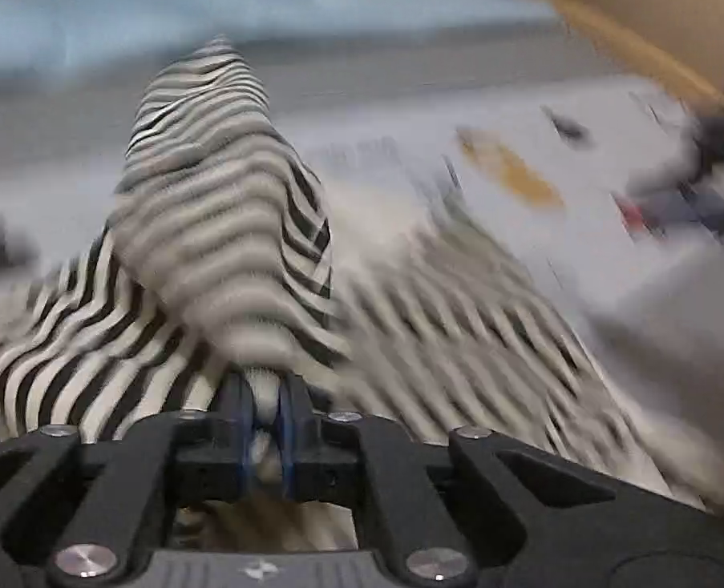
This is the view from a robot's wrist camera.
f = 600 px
3D distance between the spot at (722, 360) and the spot at (598, 85): 0.516 metres
the spot at (612, 242) observed depth: 0.491 metres
closer one (the spot at (722, 360), the spot at (598, 85)): the spot at (722, 360)
more distant of the spot at (112, 498) / the spot at (516, 150): the spot at (516, 150)
range the spot at (112, 498) to the spot at (516, 150): 0.559 metres
the spot at (512, 153) depth estimate: 0.565 metres
the spot at (18, 22) depth (from camera): 0.467 metres
